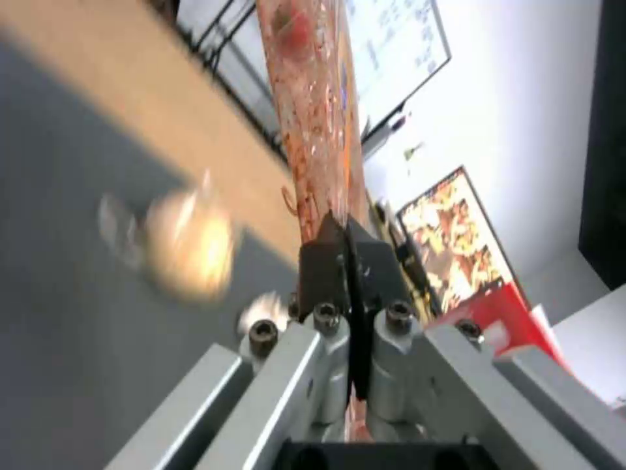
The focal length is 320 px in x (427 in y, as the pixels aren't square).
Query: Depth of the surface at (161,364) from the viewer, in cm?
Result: 26.5cm
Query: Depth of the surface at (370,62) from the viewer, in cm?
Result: 284.1cm
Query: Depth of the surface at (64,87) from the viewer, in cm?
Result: 29.5cm
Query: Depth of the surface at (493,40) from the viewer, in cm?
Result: 293.7cm
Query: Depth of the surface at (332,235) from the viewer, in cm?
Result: 13.4cm
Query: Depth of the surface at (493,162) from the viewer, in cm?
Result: 385.9cm
